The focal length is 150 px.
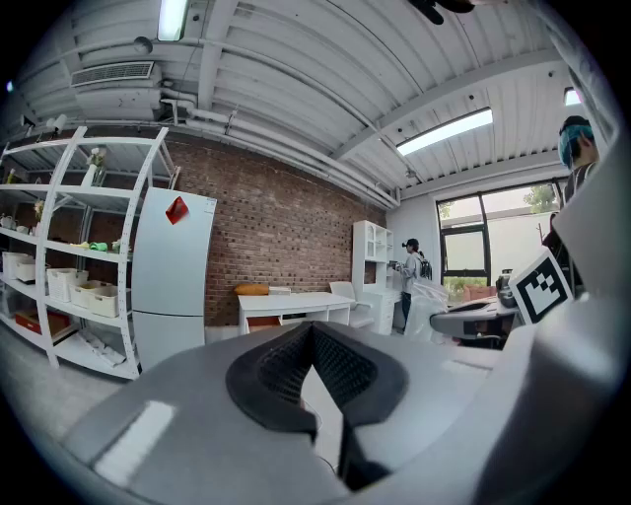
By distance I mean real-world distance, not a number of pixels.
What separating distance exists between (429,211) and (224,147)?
3834mm

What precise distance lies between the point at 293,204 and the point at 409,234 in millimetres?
2627

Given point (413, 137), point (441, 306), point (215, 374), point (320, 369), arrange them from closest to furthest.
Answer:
1. point (215, 374)
2. point (320, 369)
3. point (441, 306)
4. point (413, 137)

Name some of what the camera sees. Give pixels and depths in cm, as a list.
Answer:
- drawer (261, 322): 119.8 cm

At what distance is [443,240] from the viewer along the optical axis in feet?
8.454

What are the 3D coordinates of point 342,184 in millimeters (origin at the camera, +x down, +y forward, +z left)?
(-1123, 2439, -506)

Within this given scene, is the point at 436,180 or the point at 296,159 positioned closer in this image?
the point at 296,159

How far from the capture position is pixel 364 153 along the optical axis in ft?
6.942

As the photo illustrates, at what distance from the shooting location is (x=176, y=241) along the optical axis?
77.5 centimetres

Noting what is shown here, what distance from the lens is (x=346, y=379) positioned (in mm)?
67

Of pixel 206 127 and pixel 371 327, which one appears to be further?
pixel 371 327

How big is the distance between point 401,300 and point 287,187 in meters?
2.577

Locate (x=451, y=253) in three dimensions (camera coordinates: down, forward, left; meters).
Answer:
(0.096, 2.479, -2.900)

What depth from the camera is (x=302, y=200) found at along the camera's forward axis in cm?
209.8

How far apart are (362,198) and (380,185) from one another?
1.835ft

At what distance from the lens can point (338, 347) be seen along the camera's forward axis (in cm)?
7.8

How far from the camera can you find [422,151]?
184.1 cm

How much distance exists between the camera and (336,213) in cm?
247.9
